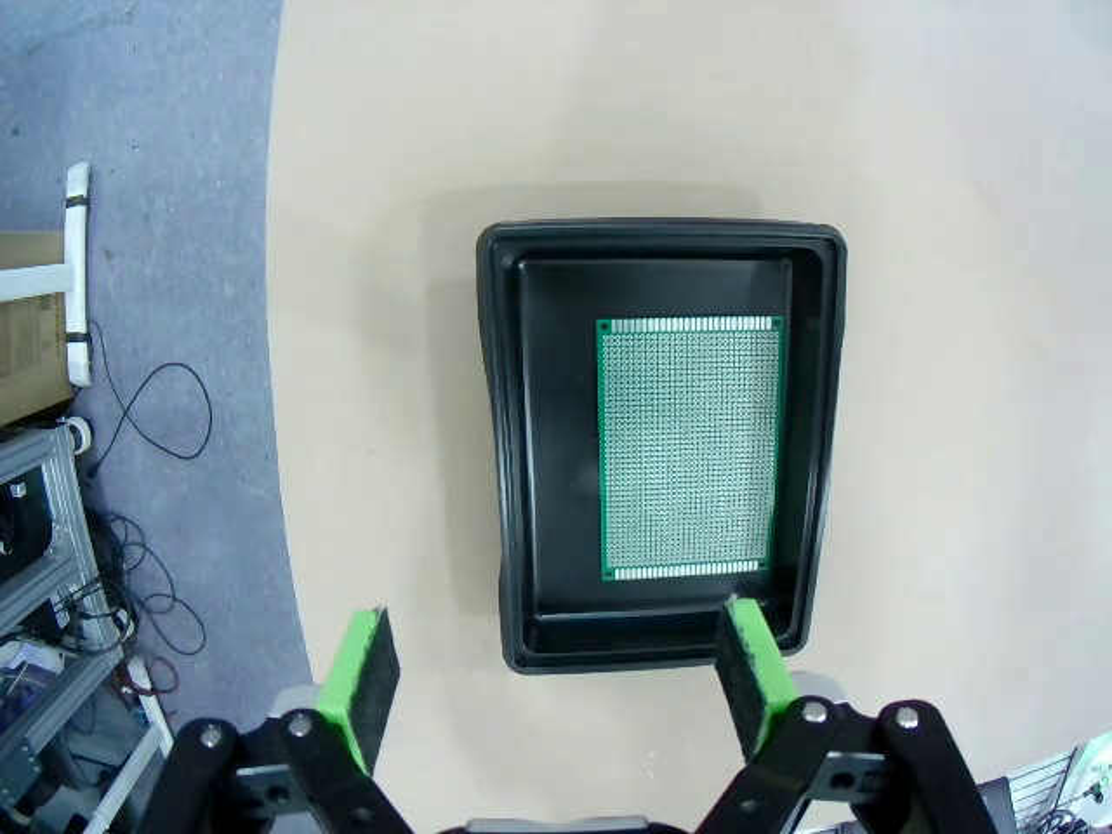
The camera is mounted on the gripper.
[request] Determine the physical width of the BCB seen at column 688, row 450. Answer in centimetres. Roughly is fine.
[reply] 8 cm
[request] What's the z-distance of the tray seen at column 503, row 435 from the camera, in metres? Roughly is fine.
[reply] 0.23 m
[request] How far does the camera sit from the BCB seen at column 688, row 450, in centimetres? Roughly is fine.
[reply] 26 cm
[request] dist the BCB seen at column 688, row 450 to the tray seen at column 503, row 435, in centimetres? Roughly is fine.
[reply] 8 cm
